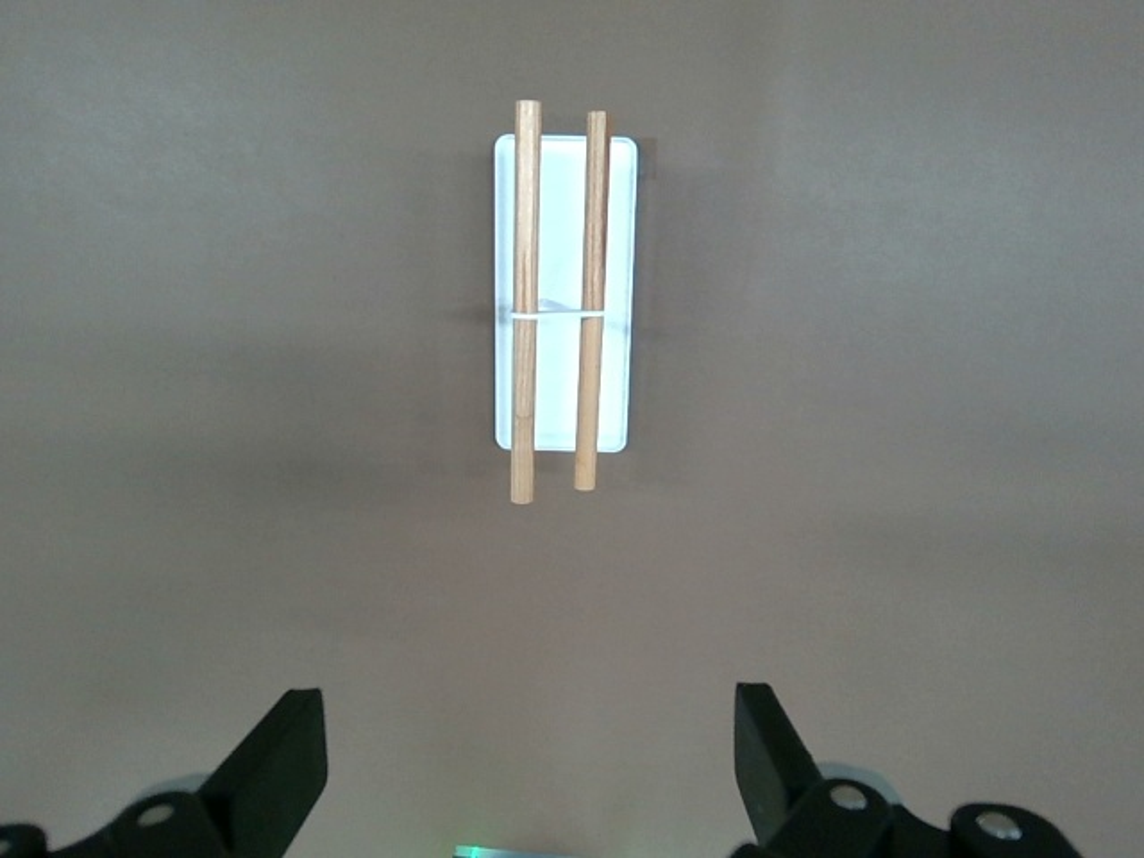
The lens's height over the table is 55 cm.
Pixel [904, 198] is 0 cm above the table.
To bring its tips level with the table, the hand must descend 40 cm.
